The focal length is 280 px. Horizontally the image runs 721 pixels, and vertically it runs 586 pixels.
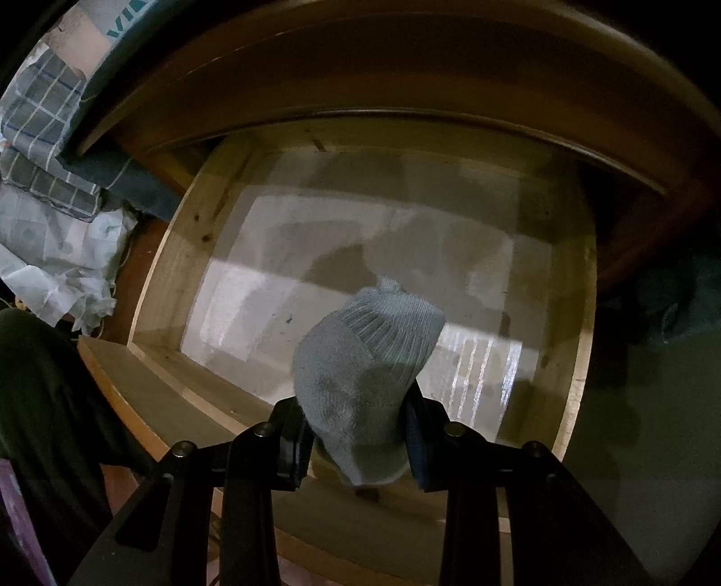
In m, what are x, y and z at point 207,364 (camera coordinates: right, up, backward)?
(-0.157, -0.061, -0.252)

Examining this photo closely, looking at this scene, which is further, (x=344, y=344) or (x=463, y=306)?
(x=463, y=306)

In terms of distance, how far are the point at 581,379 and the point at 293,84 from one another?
212 mm

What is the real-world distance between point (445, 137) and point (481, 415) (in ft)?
0.781

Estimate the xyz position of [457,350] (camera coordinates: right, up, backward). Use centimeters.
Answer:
(7.3, -3.4, -19.6)

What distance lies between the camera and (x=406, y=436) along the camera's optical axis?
0.304 ft

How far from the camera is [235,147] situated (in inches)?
10.52

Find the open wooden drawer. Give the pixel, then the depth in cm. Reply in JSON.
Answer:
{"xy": [581, 316], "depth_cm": 12.2}

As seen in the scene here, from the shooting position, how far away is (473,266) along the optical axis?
0.683 ft

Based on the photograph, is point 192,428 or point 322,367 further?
point 192,428

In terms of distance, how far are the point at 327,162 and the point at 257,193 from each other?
0.090m

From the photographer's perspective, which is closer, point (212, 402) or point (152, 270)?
point (212, 402)

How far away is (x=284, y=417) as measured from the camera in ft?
0.285

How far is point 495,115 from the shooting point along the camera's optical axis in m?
0.087

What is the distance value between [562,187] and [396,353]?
8.37 inches

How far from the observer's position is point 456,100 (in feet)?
0.289

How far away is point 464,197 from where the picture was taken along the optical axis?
224 millimetres

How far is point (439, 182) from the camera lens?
0.234m

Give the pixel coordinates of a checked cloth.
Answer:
[41,135]
